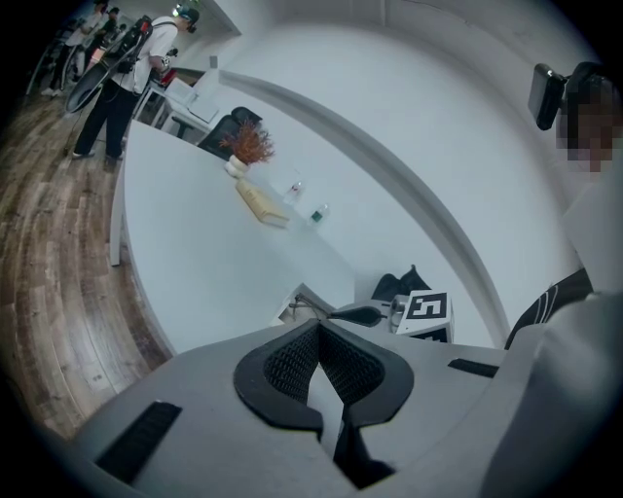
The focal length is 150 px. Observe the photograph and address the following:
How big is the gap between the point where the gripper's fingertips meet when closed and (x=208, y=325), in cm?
14.0

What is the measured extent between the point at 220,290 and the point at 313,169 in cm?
107.4

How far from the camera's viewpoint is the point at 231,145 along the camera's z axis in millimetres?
530

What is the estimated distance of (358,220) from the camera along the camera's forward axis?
988 millimetres

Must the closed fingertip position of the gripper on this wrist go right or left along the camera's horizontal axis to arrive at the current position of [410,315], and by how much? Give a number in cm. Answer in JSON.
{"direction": "right", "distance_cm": 11.5}

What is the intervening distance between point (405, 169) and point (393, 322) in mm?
963

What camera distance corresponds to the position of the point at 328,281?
20.60 inches

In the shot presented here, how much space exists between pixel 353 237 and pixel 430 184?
60.6cm

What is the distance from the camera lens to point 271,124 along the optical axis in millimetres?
1088

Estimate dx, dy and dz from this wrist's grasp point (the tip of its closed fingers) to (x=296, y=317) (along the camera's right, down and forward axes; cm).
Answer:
(-3.9, 6.7, 12.8)

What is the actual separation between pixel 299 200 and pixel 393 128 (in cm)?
82.9

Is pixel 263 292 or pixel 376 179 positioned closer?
pixel 263 292

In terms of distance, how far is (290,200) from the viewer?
3.473ft

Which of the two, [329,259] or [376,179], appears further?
[376,179]

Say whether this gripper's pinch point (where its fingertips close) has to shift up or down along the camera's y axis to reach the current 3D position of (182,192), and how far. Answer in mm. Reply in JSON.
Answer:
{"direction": "up", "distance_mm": 182}

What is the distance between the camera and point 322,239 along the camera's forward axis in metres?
1.014

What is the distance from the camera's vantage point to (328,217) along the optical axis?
1036 millimetres

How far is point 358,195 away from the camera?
3.187ft

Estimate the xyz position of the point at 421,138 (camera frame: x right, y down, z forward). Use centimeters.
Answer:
(68.4, -70.5, 69.2)

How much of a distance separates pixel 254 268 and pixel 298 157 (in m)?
1.082

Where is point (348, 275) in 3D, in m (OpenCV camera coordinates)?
(0.185, 0.154, 0.793)

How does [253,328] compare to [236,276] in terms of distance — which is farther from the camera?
[236,276]

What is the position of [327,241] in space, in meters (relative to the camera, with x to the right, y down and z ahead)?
(0.094, -0.045, 1.053)

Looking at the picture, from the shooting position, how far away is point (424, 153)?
2.296 ft

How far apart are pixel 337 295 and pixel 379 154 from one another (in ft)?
3.202

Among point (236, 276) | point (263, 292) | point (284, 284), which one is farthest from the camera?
point (284, 284)

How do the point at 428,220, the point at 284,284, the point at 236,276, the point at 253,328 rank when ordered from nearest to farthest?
the point at 253,328 < the point at 236,276 < the point at 284,284 < the point at 428,220
